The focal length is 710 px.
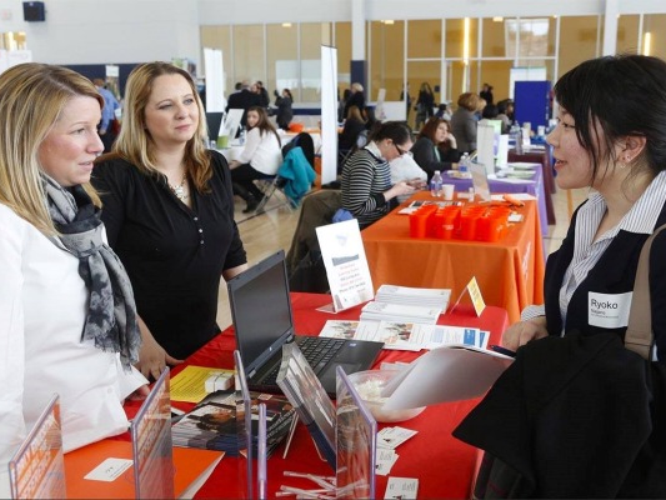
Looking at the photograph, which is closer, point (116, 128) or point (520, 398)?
point (520, 398)

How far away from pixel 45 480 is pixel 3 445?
1.17 ft

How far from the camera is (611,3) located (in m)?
13.8

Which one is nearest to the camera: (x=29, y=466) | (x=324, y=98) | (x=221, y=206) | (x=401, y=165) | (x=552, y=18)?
(x=29, y=466)

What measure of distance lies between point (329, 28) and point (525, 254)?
1355 centimetres

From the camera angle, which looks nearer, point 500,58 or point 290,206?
point 290,206

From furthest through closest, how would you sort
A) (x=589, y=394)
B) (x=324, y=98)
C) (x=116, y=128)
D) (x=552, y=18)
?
(x=552, y=18), (x=116, y=128), (x=324, y=98), (x=589, y=394)

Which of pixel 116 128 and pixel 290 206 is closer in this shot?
pixel 290 206

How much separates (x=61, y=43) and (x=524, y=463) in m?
17.0

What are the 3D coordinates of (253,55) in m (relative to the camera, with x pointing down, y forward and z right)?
(-4.61, 16.90, -1.90)

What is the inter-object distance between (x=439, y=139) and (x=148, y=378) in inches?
215

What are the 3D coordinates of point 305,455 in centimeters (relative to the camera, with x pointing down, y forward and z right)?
(38, 131, -5)

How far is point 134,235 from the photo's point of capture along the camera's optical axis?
209 centimetres

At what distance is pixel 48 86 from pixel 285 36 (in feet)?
51.9

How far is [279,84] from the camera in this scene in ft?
56.2

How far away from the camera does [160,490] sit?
102 centimetres

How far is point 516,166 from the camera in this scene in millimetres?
6518

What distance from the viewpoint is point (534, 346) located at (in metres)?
1.15

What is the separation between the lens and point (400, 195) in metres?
4.66

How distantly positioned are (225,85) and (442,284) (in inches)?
585

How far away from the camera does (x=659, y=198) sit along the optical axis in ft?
4.16

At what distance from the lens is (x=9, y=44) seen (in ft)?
57.3

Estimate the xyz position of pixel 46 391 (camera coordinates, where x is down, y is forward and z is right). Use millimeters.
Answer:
(273, 1363, -550)
